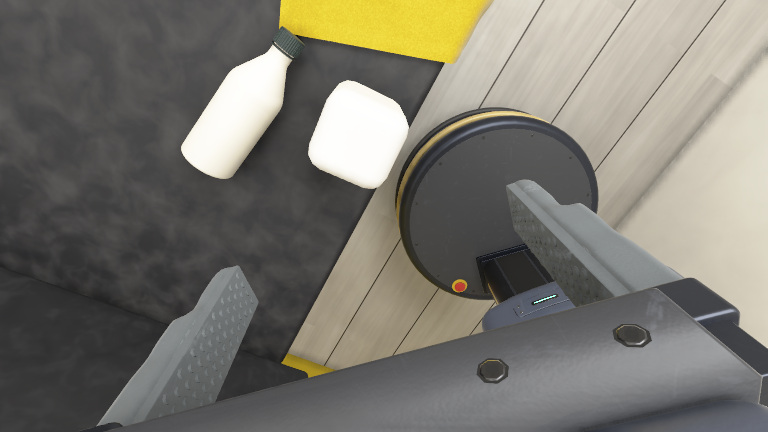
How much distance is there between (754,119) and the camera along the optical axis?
112.3cm

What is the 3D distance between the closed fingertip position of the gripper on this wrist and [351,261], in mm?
1298

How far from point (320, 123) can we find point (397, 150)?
8.2cm

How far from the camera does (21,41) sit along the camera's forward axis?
1.472 feet

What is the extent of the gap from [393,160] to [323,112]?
0.09m

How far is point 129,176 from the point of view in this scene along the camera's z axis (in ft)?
1.70

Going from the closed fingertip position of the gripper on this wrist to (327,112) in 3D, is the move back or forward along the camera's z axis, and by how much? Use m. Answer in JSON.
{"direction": "forward", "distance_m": 0.219}

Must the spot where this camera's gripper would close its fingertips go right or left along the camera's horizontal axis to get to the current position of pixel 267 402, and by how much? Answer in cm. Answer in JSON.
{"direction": "left", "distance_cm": 1.6}

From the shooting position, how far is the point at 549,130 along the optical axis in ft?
3.30

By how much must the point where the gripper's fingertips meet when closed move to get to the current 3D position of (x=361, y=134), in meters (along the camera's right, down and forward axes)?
(-0.019, -0.093, 0.222)

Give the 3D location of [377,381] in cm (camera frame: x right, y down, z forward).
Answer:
(-0.1, 2.7, 6.3)

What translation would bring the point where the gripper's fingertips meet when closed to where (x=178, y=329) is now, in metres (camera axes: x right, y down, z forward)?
(-0.062, 0.024, -0.033)

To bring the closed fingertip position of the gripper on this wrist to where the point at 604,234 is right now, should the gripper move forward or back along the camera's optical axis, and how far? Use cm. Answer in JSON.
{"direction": "back", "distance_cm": 5.6}

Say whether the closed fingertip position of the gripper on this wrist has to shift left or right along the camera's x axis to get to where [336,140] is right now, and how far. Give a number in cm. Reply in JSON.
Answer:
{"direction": "left", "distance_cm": 4.4}

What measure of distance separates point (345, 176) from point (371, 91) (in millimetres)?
115

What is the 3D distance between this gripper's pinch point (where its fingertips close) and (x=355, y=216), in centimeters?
40.2

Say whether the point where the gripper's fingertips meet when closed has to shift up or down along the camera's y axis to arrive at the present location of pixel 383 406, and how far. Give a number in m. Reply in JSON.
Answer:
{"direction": "down", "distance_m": 0.016}

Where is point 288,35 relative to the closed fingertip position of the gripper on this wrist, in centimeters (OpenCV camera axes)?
(-10.1, -21.0, 26.1)

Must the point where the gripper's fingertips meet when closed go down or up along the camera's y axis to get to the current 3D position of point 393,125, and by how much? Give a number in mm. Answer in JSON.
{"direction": "up", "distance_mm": 102}

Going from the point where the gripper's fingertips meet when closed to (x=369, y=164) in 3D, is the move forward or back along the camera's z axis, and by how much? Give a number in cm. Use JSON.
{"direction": "forward", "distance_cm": 23.5}
